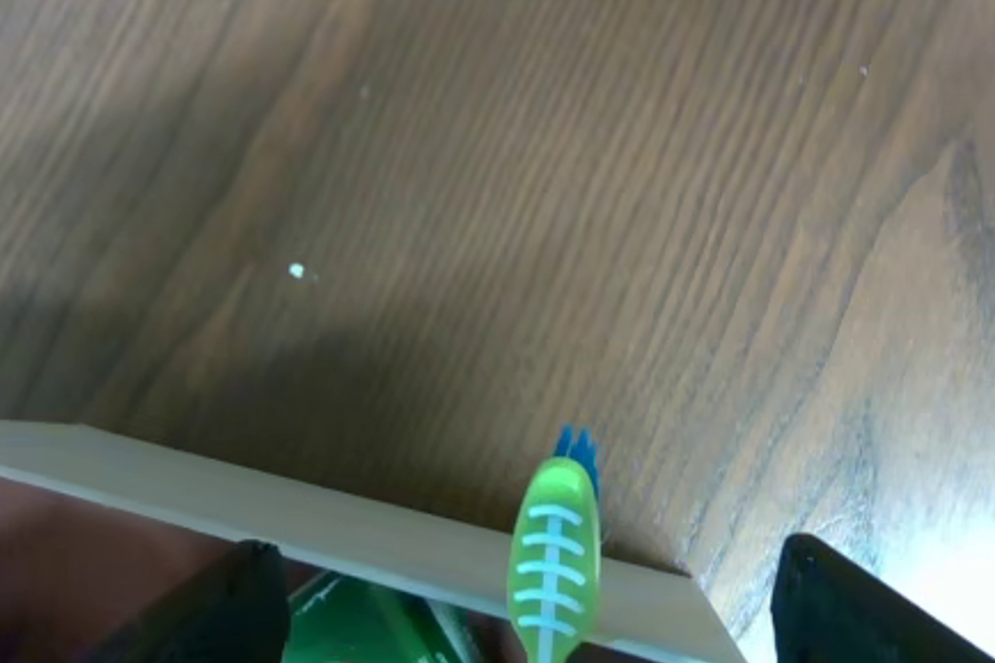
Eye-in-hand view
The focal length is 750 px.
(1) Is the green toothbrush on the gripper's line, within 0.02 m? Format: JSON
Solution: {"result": true}
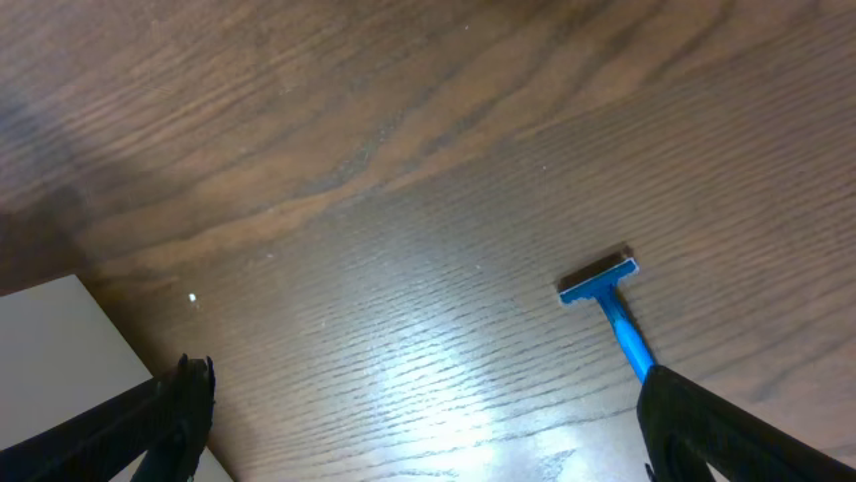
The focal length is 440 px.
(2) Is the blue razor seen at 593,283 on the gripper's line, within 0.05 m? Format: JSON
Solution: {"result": false}
